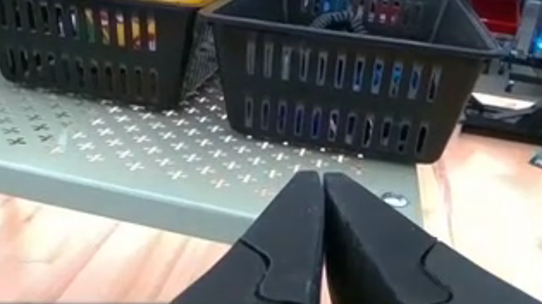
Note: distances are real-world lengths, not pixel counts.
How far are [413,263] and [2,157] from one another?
0.172 metres

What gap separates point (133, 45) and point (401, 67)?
11.0cm

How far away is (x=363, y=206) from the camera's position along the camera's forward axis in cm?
8.8

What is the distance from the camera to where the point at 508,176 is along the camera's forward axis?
59.0 cm

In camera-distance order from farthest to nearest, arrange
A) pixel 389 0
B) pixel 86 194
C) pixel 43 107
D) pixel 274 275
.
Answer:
1. pixel 389 0
2. pixel 43 107
3. pixel 86 194
4. pixel 274 275

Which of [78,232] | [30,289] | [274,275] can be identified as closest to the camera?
[274,275]

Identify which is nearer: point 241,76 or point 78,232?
point 241,76

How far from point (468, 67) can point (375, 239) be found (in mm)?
137

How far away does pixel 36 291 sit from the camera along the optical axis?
14.19 inches

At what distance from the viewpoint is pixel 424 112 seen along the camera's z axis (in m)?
0.209

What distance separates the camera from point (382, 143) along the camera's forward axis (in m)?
0.221

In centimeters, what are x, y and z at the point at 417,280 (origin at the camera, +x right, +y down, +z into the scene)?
(1.7, 1.5, 6.5)

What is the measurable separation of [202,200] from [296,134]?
5.6 centimetres

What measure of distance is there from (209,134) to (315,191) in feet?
0.477

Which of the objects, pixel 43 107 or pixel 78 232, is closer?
pixel 43 107

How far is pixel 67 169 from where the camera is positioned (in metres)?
0.196

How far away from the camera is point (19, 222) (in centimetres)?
42.5

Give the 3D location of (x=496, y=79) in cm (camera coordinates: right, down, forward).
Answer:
(145.6, -47.0, 356.0)

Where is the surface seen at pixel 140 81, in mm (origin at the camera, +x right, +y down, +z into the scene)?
(-57, -31, 241)

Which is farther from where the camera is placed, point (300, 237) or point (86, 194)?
point (86, 194)

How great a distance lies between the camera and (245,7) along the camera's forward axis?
10.13 inches

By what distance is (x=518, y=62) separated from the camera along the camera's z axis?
354.8cm

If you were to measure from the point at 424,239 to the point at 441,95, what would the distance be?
0.450 ft
